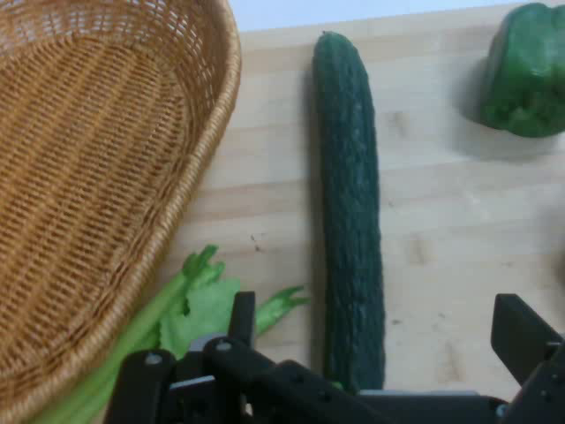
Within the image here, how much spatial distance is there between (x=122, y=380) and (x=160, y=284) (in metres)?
0.228

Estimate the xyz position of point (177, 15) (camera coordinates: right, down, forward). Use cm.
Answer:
(-7.8, -14.7, 40.2)

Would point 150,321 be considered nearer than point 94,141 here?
Yes

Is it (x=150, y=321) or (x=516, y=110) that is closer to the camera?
(x=150, y=321)

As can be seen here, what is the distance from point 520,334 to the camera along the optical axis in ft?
0.494

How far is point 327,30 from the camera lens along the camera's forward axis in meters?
0.427

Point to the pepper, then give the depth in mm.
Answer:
[529,71], 331 mm

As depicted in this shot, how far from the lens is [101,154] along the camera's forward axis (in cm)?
37.6

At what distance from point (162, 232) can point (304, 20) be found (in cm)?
24.0

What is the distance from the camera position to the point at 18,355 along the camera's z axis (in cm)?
31.7

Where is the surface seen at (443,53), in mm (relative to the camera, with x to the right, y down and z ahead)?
(124, -122, 415)

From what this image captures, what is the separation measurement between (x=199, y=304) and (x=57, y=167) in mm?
151

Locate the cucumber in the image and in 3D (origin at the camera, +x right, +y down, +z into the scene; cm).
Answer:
[349,212], at (3.9, 0.1, 31.8)

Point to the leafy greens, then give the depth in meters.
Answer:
[190,310], 0.305 meters

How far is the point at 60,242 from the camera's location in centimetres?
34.8

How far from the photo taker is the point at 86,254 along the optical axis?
34.3 cm

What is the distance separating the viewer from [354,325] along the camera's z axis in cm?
29.5

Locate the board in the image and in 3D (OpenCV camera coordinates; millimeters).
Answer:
[441,256], at (102, 29, 343)

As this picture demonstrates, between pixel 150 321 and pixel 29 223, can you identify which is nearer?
pixel 150 321

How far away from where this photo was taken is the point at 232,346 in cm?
12.9

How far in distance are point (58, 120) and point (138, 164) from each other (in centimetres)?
7.2
